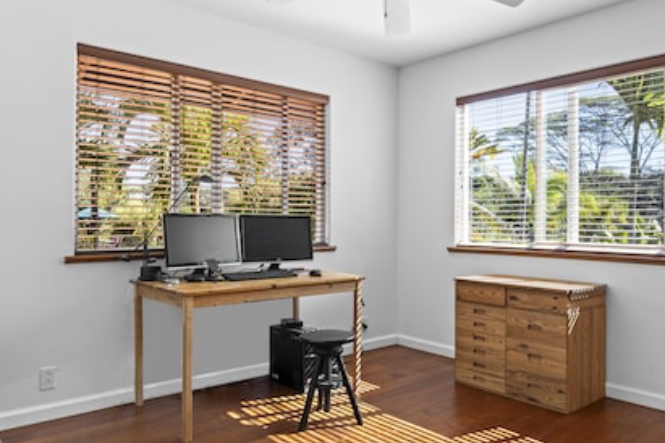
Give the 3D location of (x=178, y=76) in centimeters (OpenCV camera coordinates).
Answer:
(-104, -99, 398)

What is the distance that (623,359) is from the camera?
365 cm

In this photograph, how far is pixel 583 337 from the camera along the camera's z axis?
353 cm

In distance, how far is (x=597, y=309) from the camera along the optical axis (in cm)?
365

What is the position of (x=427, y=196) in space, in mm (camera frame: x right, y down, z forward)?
(865, -226, 5086)

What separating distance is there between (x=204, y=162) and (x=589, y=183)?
2.74 meters

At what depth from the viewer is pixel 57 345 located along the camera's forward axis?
11.3ft

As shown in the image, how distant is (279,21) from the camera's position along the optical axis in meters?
4.22

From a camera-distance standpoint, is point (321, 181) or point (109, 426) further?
point (321, 181)

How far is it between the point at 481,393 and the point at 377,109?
2.66 metres

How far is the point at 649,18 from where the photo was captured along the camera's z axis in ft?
11.6

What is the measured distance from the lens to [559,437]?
306cm

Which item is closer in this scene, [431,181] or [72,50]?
[72,50]

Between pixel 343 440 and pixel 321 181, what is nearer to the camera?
pixel 343 440

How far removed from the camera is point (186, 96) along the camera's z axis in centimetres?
402

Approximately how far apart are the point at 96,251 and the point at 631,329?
3453 millimetres

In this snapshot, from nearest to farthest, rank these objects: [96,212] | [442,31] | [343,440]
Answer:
[343,440] → [96,212] → [442,31]

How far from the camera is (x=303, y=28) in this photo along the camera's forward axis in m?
4.35

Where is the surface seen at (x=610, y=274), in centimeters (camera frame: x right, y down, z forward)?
(187, 35, 372)

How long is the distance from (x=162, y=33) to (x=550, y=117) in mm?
2824

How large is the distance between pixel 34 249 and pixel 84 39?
4.23 feet

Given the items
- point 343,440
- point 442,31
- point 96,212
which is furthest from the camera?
point 442,31

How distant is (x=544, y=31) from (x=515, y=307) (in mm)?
2065
